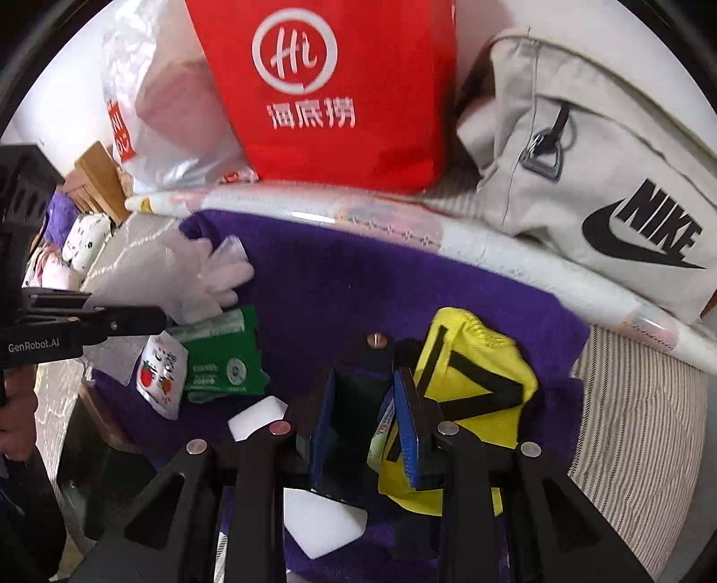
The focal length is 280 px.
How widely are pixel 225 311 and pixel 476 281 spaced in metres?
0.189

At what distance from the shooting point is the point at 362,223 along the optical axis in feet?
0.643

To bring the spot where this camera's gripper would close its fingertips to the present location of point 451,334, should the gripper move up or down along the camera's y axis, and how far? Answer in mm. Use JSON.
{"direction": "up", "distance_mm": 21}

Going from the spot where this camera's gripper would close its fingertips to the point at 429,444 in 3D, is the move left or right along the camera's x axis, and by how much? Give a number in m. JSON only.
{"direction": "right", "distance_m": 0.018}

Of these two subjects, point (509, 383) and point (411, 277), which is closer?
point (509, 383)

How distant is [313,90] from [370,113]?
0.055m

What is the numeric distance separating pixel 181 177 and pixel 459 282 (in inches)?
13.29

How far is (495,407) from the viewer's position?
0.381 feet

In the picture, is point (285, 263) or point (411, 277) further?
point (285, 263)

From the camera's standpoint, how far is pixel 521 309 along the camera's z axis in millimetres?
154

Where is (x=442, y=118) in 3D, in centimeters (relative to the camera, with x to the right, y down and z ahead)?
(6.5, -15.6, 18.5)

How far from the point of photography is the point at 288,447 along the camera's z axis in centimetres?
7.2

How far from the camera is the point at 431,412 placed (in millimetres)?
88

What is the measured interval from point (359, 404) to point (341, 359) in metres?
0.023

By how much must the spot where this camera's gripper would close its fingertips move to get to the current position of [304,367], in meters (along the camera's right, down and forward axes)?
(-0.041, 0.006, 0.051)

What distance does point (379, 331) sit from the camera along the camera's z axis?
0.608 feet

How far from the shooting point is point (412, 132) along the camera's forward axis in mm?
191

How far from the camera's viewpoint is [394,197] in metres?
0.257

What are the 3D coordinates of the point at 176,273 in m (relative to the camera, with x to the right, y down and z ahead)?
(-0.133, -0.022, 0.161)

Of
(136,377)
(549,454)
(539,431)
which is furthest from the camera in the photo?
(136,377)

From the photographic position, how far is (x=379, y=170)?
0.765 feet

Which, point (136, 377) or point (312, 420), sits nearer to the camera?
point (312, 420)

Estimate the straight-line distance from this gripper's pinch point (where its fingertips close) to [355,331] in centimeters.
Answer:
6.2

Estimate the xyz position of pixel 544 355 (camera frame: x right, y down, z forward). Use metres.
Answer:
(0.107, 0.030, 0.136)

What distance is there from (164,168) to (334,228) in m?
0.264

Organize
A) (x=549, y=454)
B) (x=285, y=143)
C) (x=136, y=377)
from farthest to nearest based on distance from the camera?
(x=285, y=143) → (x=136, y=377) → (x=549, y=454)

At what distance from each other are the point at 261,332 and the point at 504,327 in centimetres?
17.0
